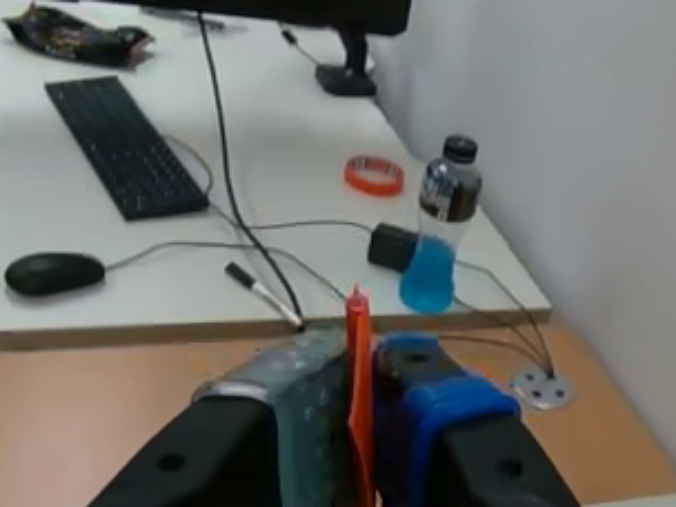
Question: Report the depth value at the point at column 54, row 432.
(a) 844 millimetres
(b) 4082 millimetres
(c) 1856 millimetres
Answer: a

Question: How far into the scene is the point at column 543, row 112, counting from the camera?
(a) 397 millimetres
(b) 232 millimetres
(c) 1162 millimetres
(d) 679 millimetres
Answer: c

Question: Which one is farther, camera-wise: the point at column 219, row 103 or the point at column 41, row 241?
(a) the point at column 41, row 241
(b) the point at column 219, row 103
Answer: b

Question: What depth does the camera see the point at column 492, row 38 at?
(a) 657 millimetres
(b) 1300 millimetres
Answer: b

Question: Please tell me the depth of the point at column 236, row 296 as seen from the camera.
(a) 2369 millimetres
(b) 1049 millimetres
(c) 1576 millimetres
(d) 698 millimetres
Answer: b

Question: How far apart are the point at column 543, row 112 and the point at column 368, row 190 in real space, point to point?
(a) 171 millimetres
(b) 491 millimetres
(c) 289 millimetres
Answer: c

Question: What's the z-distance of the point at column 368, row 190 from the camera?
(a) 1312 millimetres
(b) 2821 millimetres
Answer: a

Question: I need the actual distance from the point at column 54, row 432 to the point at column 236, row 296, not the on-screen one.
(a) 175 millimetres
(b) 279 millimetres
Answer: b

